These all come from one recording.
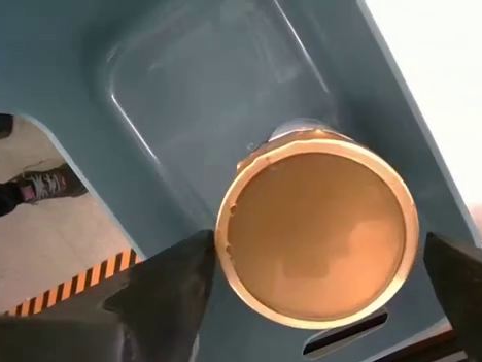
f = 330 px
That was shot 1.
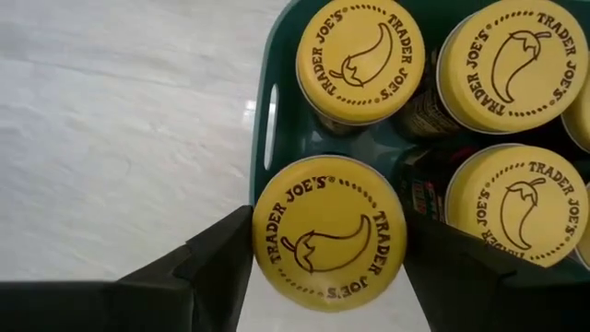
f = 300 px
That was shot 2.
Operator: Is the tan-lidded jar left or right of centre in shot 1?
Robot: Right
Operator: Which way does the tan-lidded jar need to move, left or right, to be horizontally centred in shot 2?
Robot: Left
